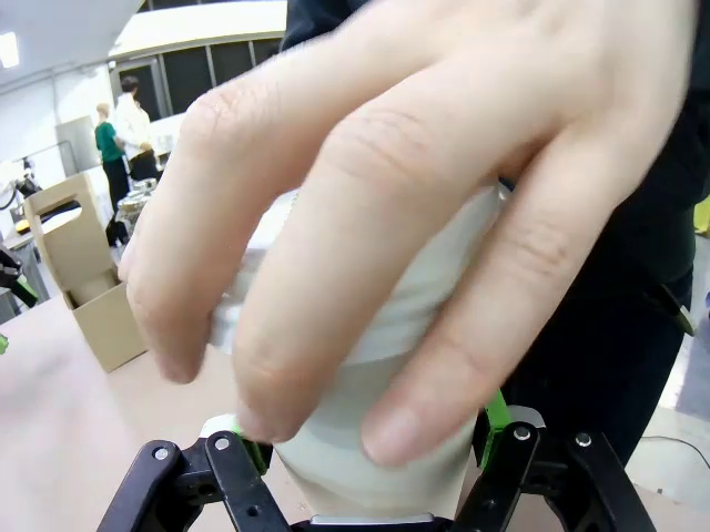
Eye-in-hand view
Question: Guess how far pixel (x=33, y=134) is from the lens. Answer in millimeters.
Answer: From the lens, pixel (x=33, y=134) is about 3882 millimeters away.

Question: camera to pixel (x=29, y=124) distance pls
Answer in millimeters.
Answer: Relative to the camera, pixel (x=29, y=124) sits at a depth of 3795 millimeters.

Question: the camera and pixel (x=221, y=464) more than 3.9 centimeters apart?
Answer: yes

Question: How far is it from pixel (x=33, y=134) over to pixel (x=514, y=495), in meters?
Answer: The straight-line distance between pixel (x=33, y=134) and pixel (x=514, y=495) is 6.04 meters.

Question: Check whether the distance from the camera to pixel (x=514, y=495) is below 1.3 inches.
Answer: no

